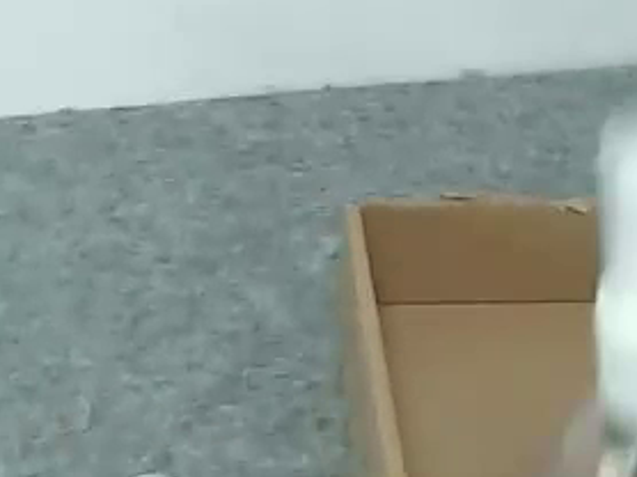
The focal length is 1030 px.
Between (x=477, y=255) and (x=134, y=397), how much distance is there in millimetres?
156

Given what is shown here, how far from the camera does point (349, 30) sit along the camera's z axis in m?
0.60

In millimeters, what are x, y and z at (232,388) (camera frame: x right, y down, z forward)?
(-34, 60, 414)

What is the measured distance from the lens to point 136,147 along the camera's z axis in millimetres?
530

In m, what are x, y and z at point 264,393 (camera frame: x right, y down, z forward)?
(-0.021, 0.062, 0.414)

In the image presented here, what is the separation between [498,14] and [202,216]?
0.22 metres

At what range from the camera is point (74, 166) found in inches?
20.24

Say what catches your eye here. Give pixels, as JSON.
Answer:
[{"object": "box", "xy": [496, 386]}]

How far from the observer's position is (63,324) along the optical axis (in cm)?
43.0

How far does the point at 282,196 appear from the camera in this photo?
1.672 ft

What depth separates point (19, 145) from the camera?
52.3 centimetres

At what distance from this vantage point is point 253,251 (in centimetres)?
47.8

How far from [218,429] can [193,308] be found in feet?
0.22

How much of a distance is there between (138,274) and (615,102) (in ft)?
0.92

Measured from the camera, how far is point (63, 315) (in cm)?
43.4
